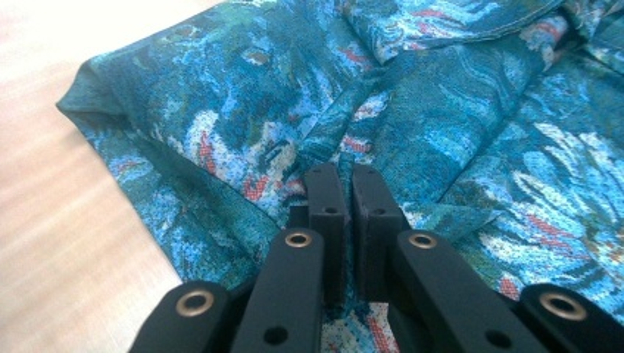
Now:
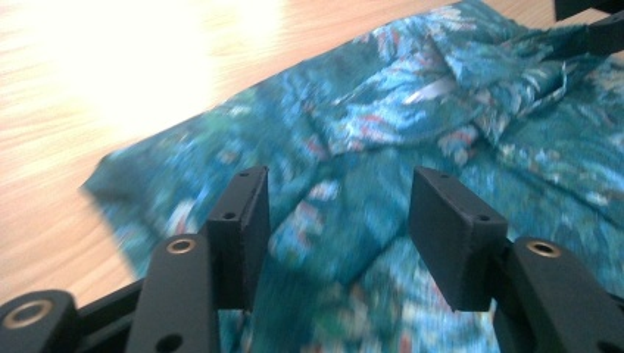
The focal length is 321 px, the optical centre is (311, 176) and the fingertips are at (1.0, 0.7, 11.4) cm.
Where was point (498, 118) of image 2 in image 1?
[591, 6]
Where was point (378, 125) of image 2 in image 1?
[439, 21]
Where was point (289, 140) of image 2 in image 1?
[324, 47]
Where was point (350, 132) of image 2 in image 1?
[404, 31]
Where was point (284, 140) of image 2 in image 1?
[319, 47]
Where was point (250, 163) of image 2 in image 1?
[285, 69]
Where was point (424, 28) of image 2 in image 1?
out of view
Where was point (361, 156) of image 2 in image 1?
[420, 59]
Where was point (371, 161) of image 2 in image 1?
[432, 66]
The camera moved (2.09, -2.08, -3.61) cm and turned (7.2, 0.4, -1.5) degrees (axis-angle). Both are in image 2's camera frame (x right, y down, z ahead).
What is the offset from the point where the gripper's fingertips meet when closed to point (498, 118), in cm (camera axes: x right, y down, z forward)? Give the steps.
Match in image 1: (591, 6)
Lens distortion: small
Corrected for the turn = (591, 6) rotated by (-7.2, -0.4, 1.5) degrees = (576, 62)
Disparity in x = 576 - 498 = 78 px
Pixels from centre = 576 - 311 = 265 px
Depth = (focal length × move right - pixels from centre × move ahead) / disparity = (321 × 2.09 - 265 × (-3.61)) / 78 = (670.89 - (-956.65)) / 78 = 1627.54 / 78 = 20.9 cm
Right of the camera = (x - centre x) × depth / focal length = (498 - 311) × 20.9 / 321 = 12.2 cm
Down from the camera = (y - centre y) × depth / focal length = (118 - 176) × 20.9 / 321 = -3.8 cm
Offset = (right, down, depth) - fingertips = (12.2, -3.8, 20.9) - (1.0, 0.7, 11.4) = (11.2, -4.5, 9.5) cm
If I closed now, would that point be between the fingertips? no
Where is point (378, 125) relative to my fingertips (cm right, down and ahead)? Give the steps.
Match in image 1: (439, 21)
Lens distortion: small
Corrected for the turn = (439, 21) rotated by (-7.2, -0.4, 1.5) degrees = (433, 72)
Disparity in x = 433 - 378 = 55 px
Pixels from centre = 433 - 311 = 122 px
Depth = (focal length × move right - pixels from centre × move ahead) / disparity = (321 × 2.09 - 122 × (-3.61)) / 55 = (670.89 - (-440.42)) / 55 = 1111.31 / 55 = 20.2 cm
Right of the camera = (x - centre x) × depth / focal length = (378 - 311) × 20.2 / 321 = 4.2 cm
Down from the camera = (y - centre y) × depth / focal length = (125 - 176) × 20.2 / 321 = -3.2 cm
Offset = (right, down, depth) - fingertips = (4.2, -3.2, 20.2) - (1.0, 0.7, 11.4) = (3.2, -3.9, 8.8) cm
If I closed now, would that point be between the fingertips? no
